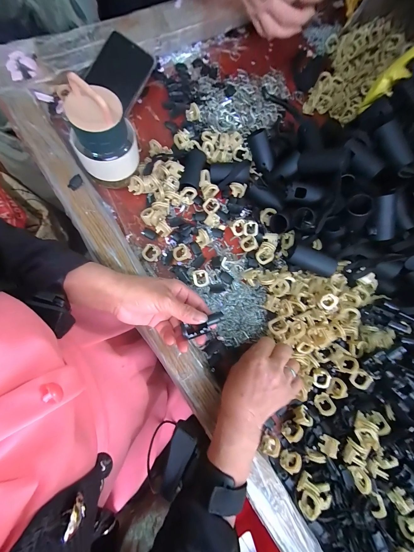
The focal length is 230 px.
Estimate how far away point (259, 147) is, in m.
0.357
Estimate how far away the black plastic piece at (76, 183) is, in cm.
33.4
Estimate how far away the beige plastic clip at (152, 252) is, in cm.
34.2
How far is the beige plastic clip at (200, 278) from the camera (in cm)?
34.2
